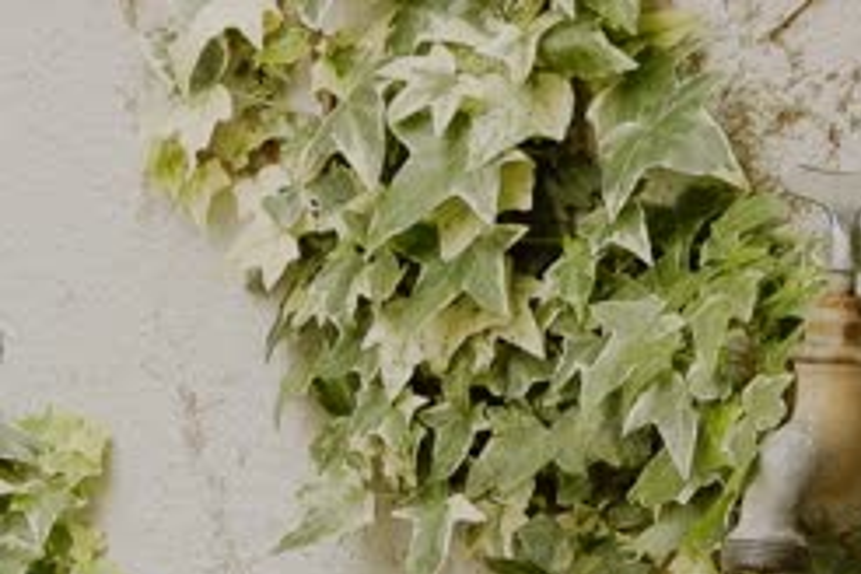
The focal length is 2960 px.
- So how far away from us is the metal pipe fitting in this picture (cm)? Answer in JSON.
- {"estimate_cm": 88.1}
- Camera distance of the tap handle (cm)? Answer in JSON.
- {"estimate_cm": 91.2}
